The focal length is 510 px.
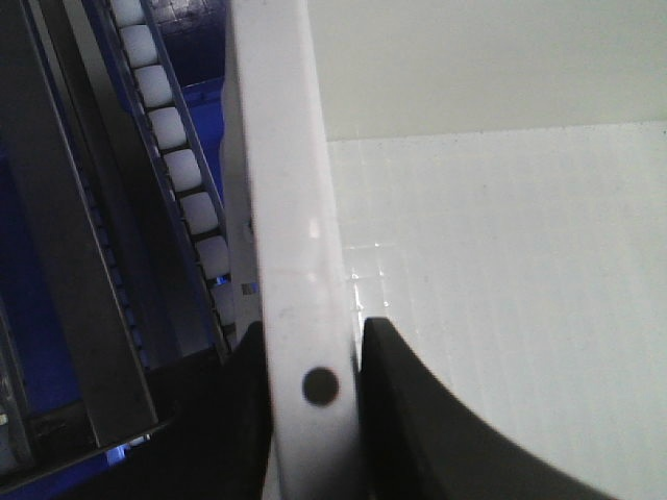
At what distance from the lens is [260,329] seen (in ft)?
0.33

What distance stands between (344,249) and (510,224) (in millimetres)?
109

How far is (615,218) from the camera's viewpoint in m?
0.35

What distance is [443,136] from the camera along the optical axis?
0.35 m

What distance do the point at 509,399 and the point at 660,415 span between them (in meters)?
0.10

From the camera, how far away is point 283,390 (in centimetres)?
8.3

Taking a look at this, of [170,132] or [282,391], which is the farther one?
[170,132]

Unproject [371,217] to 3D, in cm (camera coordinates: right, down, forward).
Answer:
(3.3, -0.5, 32.8)

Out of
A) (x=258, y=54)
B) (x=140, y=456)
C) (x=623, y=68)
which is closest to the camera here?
(x=140, y=456)

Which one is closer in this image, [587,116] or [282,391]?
[282,391]

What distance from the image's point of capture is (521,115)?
33.8 cm

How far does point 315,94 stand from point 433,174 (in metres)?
0.25

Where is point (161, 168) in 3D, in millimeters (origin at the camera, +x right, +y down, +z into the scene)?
(-121, -44, 394)

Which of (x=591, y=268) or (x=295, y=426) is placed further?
(x=591, y=268)

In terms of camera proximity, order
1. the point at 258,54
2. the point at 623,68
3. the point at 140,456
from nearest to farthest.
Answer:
the point at 140,456 < the point at 258,54 < the point at 623,68

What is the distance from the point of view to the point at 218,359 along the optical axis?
0.36 meters

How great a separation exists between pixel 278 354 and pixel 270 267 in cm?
1.5

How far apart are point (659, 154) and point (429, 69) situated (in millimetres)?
209

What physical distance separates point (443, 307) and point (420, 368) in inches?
9.13

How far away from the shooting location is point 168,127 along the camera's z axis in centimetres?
40.3

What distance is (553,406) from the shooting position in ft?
0.99

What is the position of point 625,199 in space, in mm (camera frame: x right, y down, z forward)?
(211, -18, 359)

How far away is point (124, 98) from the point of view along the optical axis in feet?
1.34
